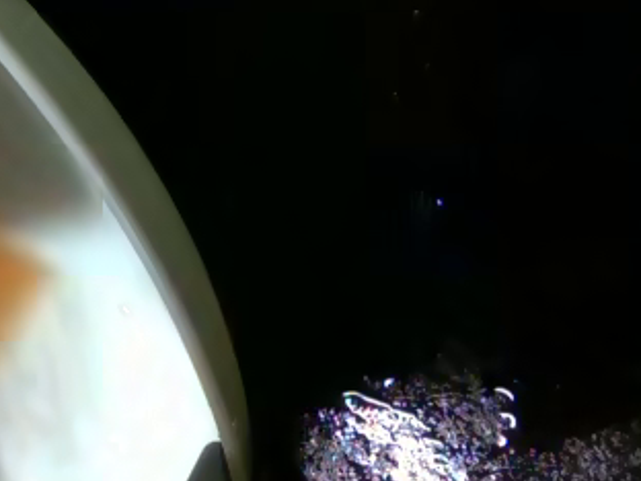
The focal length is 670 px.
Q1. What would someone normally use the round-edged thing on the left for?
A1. Probably holding or serving food.

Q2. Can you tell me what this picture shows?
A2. A pale, curved-rimmed dish with a blurry orange patch is partly in view on the left against a very dark background, with a glittery, speckled bright patch at the bottom.

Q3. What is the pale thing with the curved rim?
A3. It looks like part of a white plate or shallow bowl.

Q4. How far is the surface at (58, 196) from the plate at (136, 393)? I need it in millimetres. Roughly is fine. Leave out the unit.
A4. 33

